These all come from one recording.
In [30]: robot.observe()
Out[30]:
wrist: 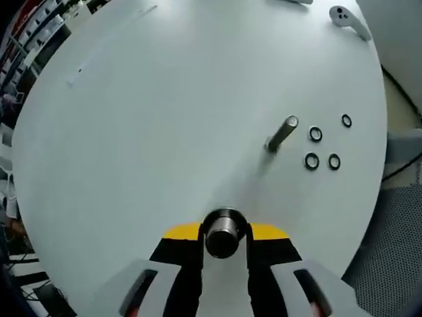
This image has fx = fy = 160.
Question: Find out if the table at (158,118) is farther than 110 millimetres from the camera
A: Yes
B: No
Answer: A

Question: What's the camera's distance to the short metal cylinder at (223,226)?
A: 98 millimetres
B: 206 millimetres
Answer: A

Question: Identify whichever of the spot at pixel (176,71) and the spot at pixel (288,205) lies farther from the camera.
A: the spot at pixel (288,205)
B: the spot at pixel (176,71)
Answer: B

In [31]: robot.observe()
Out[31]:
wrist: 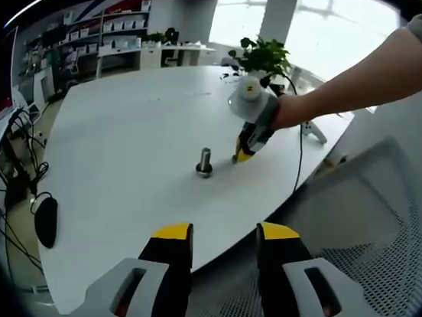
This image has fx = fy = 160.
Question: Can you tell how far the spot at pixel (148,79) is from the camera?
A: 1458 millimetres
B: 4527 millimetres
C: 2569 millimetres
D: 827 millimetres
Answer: D

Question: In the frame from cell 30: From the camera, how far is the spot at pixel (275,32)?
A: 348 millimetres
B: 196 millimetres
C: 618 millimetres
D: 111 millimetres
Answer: B

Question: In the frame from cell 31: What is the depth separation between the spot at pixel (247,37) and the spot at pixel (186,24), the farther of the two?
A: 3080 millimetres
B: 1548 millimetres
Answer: A

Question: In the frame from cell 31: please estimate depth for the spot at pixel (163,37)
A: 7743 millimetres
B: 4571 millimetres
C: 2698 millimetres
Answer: C

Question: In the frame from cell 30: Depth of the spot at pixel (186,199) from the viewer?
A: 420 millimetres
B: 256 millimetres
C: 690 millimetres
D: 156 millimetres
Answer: D

